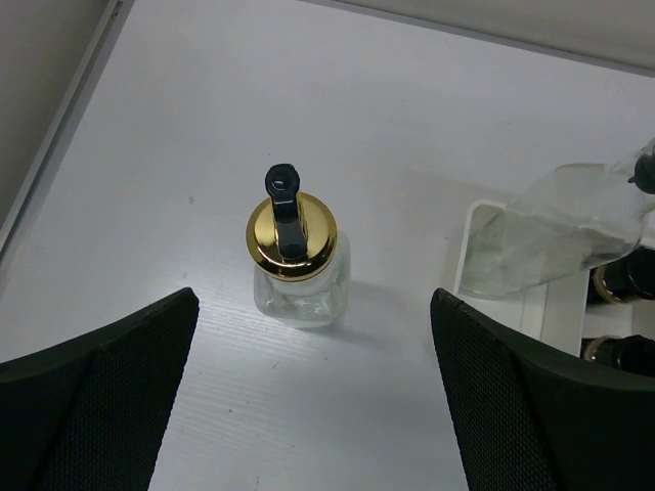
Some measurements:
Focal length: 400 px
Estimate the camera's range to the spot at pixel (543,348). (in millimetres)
91 millimetres
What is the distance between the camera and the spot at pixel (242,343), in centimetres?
39.6 centimetres
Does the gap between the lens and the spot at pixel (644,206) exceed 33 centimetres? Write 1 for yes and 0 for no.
0
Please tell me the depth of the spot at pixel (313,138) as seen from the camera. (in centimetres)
44.9 centimetres
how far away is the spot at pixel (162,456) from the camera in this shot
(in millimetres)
370 millimetres
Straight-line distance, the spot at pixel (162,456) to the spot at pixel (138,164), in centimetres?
30.0 centimetres
